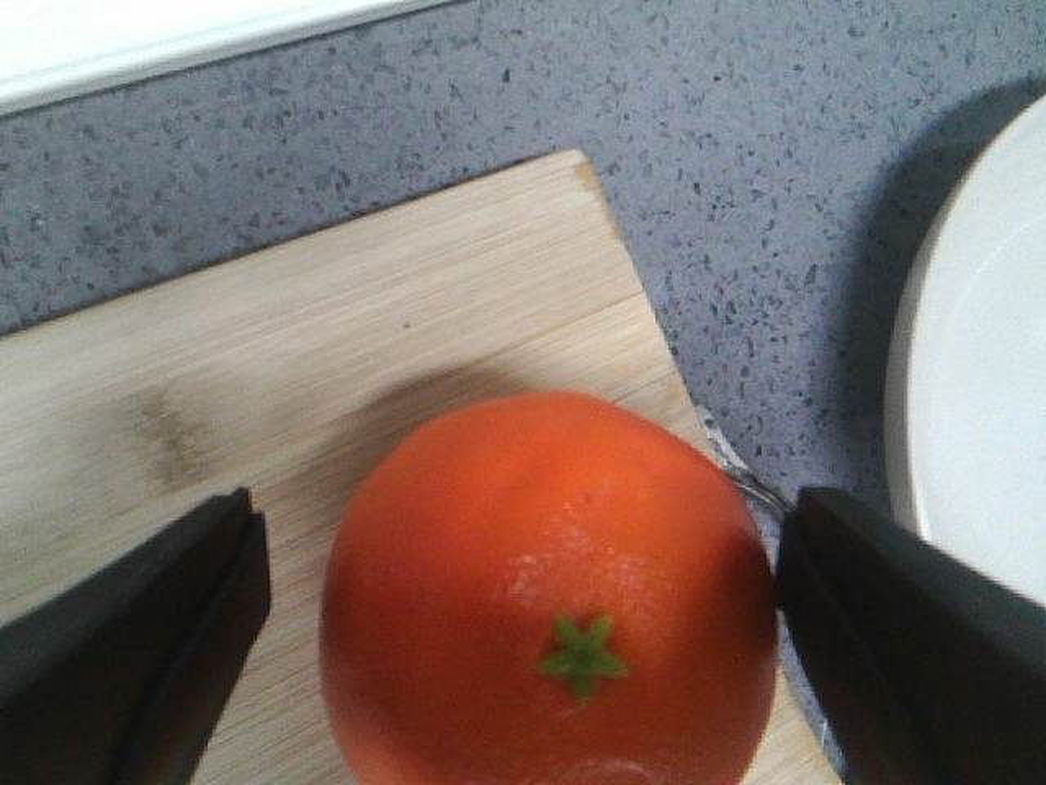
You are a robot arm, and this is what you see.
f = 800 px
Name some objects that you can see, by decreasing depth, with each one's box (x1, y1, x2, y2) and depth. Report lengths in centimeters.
white plate: [886, 100, 1046, 605], 20.9 cm
wooden cutting board: [0, 152, 838, 785], 14.6 cm
metal utensil: [698, 407, 1046, 785], 7.7 cm

